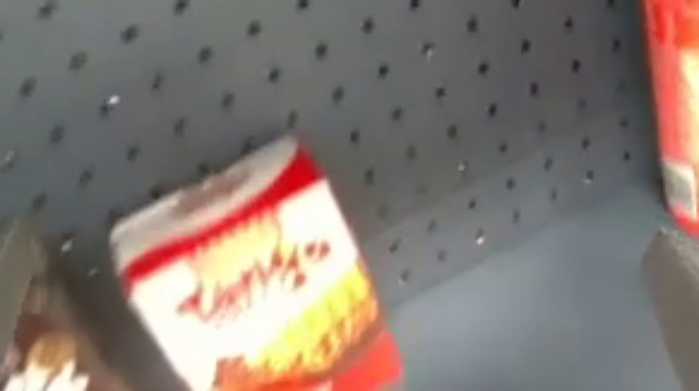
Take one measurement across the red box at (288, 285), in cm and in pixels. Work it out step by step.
Actual size ≈ 10.0 cm
Edge pixels: (163, 349), (356, 251)
Size in the image = √((356 − 163)² + (349 − 251)²) = 216 px
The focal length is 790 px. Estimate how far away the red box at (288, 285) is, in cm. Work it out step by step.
Distance from the camera = focal length × actual size ÷ size in the image = 790 × 10.0 ÷ 216 = 36.6 cm
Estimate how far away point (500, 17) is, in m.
0.380
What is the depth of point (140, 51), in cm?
33.4
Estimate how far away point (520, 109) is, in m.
0.413
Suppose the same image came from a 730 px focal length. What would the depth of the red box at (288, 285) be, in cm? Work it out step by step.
Distance from the camera = focal length × actual size ÷ size in the image = 730 × 10.0 ÷ 216 = 33.8 cm
